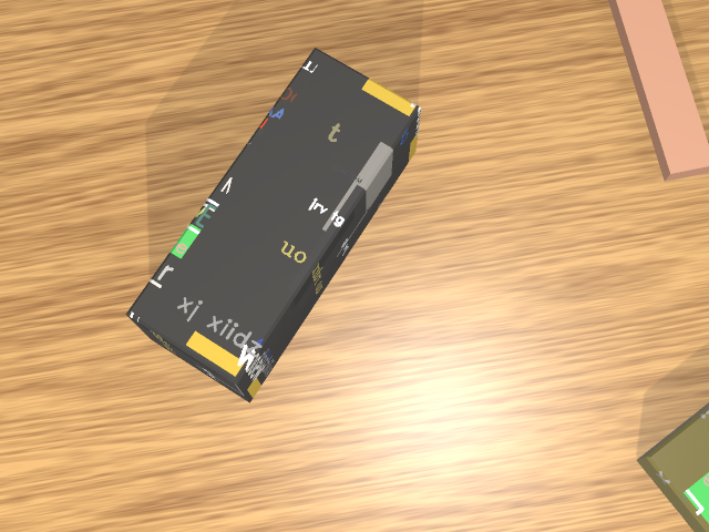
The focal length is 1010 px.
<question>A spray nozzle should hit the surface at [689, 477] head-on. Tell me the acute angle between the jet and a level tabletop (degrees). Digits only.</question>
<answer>90</answer>
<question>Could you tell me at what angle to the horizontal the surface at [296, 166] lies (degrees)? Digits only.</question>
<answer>0</answer>
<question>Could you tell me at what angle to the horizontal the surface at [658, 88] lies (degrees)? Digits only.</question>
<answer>0</answer>
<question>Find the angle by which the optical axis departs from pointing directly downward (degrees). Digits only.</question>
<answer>16</answer>
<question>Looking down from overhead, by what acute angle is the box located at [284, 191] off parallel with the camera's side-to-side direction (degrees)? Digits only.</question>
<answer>58</answer>
